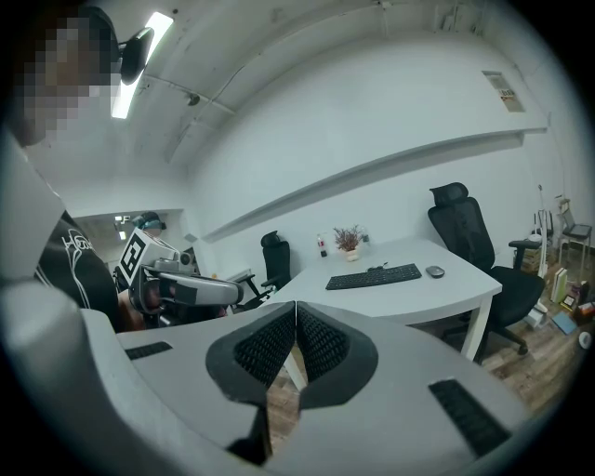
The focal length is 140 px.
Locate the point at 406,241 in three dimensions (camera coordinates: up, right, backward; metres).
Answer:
(-0.055, 0.930, -1.007)

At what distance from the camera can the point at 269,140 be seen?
1.446 m

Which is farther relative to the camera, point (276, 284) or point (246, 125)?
point (246, 125)

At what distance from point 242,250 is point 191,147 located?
83.69 inches

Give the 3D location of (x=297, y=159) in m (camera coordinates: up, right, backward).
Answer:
(0.768, 0.017, -1.332)

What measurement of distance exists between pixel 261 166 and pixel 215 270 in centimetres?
217.8

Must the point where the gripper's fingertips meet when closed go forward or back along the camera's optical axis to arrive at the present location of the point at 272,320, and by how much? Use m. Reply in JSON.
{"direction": "back", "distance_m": 0.028}

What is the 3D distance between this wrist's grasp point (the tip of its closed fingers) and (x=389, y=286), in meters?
0.593

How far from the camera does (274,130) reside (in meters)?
1.391

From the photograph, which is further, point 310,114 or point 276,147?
point 276,147

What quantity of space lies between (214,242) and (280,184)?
184.8 cm

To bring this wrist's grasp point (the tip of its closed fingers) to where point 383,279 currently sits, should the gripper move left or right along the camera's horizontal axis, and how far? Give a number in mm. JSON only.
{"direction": "right", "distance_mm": 404}

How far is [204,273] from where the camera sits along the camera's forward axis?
252.6 cm

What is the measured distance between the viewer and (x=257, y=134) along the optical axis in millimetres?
1498

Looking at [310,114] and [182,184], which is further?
[182,184]

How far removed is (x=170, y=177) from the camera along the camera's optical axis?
2.076 m

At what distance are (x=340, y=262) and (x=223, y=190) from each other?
1.885 metres

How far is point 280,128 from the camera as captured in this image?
1.357 metres

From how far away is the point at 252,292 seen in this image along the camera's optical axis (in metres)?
2.152

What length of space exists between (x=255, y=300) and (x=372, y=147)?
1932mm

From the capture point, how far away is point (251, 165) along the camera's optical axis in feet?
5.275

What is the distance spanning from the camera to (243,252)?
2112 millimetres

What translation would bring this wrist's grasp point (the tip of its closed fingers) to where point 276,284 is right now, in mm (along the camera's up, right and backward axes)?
(-433, -187, -1228)

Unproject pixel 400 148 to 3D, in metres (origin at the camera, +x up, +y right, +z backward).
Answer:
(0.720, 0.865, -0.903)

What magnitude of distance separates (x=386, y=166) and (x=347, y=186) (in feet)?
1.375

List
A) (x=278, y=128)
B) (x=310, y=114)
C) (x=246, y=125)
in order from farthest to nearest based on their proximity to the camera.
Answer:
(x=246, y=125)
(x=278, y=128)
(x=310, y=114)

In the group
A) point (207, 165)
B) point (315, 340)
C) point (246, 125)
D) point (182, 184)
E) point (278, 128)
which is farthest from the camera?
point (182, 184)
